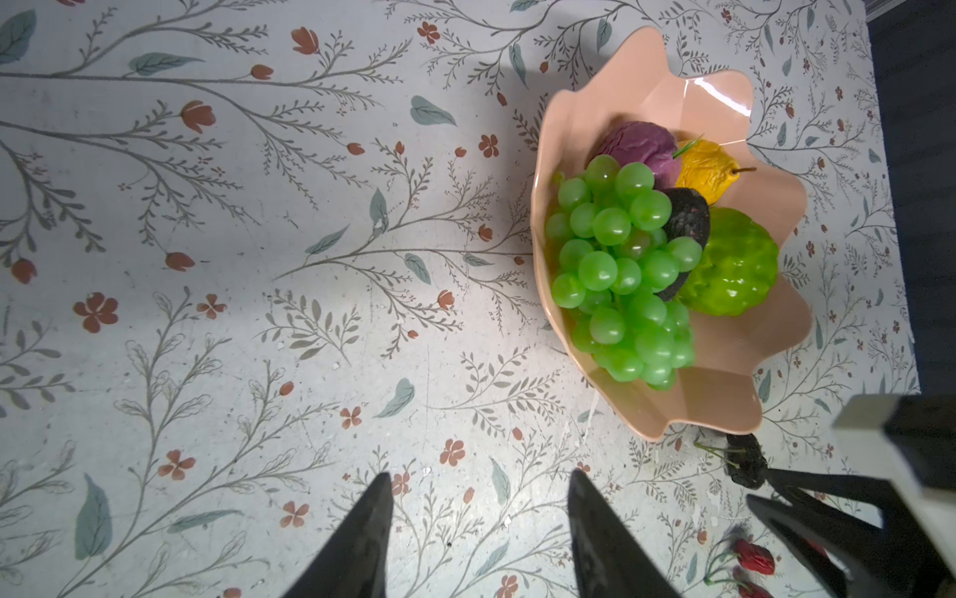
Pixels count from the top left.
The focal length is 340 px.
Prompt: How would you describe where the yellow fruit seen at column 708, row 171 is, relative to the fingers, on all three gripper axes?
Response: Should be 0.16 m right, 0.06 m up and 0.18 m forward.

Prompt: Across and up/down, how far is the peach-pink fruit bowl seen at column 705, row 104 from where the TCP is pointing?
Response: That's 0.18 m right and 0.10 m up.

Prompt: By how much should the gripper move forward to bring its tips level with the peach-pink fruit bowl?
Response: 0.23 m ahead.

